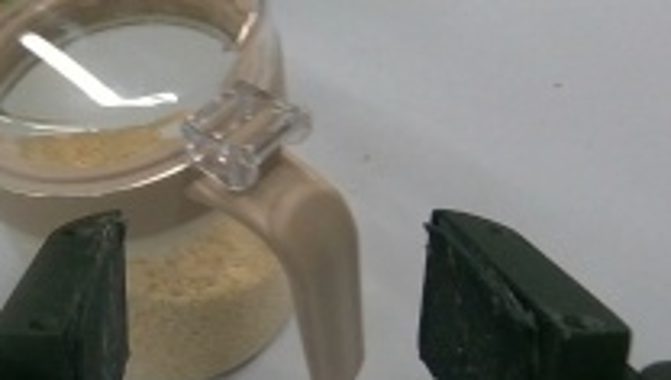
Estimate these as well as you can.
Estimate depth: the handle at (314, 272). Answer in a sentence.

It's roughly 5.2 inches from the lens.

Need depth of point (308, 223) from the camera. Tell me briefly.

Estimated at 5.1 inches.

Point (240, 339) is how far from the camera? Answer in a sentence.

Its depth is about 7.6 inches.

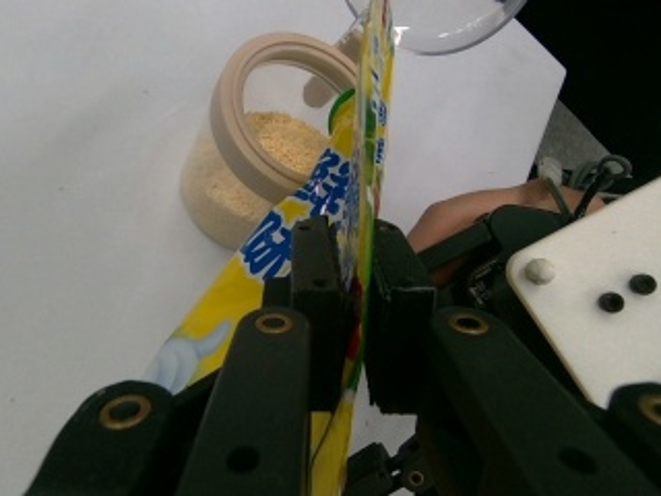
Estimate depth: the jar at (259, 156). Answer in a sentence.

It's roughly 6.9 inches from the lens.

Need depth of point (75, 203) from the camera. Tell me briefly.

Estimated at 8.8 inches.

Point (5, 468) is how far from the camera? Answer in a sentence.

Its depth is about 7.2 inches.

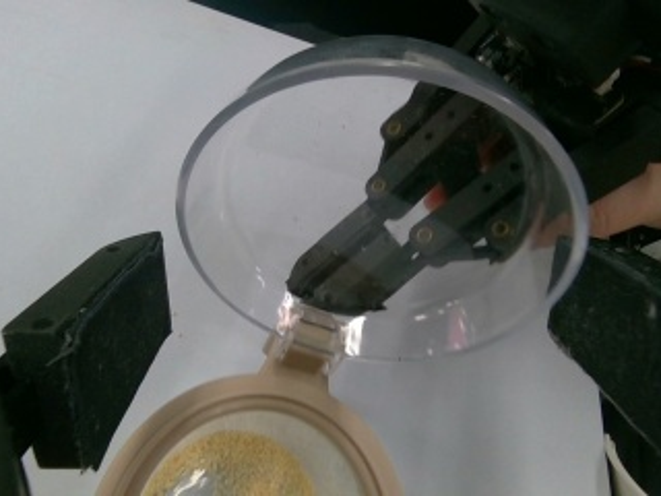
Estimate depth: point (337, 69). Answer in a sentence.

It's roughly 2.7 inches from the lens.

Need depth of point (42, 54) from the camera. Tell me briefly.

Estimated at 11.1 inches.

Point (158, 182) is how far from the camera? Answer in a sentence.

Its depth is about 10.1 inches.

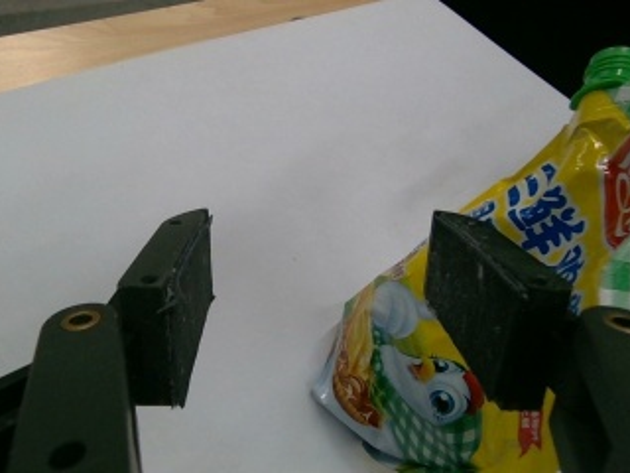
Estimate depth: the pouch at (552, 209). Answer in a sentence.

It's roughly 6.4 inches from the lens.

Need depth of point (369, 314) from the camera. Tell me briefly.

Estimated at 8.4 inches.

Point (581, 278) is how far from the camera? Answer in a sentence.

Its depth is about 5.4 inches.

